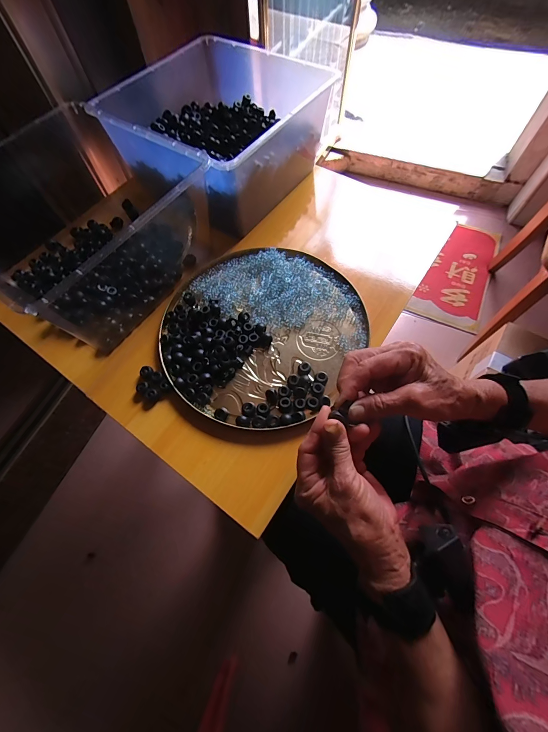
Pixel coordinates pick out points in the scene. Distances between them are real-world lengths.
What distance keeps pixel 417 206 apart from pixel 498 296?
62.4 cm

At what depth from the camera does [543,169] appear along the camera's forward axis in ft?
3.542

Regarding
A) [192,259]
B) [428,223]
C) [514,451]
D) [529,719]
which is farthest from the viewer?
[428,223]

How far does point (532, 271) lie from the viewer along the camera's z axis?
1069 millimetres

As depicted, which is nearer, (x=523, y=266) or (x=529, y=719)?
(x=529, y=719)

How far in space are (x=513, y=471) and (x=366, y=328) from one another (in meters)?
0.234

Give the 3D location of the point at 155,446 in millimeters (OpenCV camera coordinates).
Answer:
(-151, 103, 382)

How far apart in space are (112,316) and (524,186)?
1.511m

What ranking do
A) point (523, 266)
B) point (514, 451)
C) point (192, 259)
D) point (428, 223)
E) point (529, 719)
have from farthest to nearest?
point (428, 223) > point (523, 266) > point (192, 259) > point (514, 451) > point (529, 719)

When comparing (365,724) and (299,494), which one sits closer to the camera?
(299,494)

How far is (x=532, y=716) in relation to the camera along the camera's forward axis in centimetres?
17.8

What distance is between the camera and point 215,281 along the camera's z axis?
0.471m

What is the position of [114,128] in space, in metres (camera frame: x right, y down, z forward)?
(-0.244, -0.363, 0.459)

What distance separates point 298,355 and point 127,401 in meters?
0.241

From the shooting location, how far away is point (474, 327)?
100.8cm

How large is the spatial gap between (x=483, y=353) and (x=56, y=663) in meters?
1.291

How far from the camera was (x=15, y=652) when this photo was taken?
749 mm

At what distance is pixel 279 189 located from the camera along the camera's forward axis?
54.9 cm

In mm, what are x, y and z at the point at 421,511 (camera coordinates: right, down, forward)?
(186, 184, 379)

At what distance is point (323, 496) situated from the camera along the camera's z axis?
0.883ft

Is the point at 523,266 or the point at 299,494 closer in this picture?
the point at 299,494

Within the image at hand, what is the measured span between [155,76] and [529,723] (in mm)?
884

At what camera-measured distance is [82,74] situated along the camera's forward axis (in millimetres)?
528
